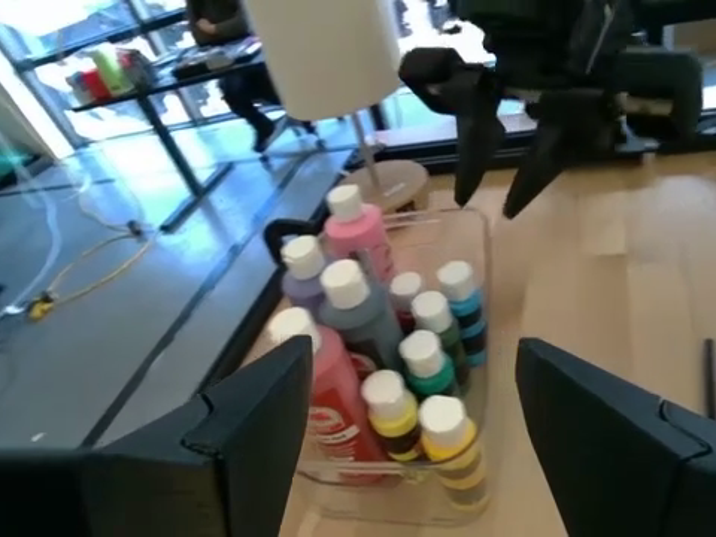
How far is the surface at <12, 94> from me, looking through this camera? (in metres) 4.070
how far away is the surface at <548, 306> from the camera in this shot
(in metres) 0.461
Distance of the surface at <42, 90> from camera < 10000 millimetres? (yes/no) yes
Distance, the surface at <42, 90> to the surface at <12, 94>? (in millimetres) 224
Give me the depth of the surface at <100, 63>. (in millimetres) 2186
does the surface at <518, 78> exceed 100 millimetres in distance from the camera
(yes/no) yes
